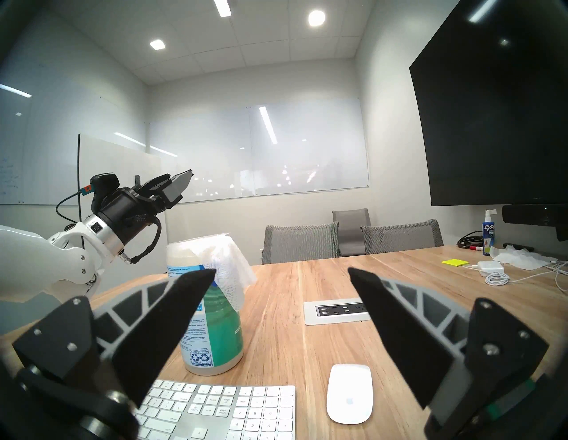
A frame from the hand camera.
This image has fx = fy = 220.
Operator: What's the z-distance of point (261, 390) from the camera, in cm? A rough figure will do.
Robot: 26 centimetres.
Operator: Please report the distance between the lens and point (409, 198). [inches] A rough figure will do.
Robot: 70 inches.
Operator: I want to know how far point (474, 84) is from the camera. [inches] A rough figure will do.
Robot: 30 inches.
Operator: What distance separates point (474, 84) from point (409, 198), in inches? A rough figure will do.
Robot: 45 inches.
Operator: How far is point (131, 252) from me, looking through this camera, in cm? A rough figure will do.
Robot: 209 centimetres.
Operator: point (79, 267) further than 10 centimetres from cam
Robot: Yes.
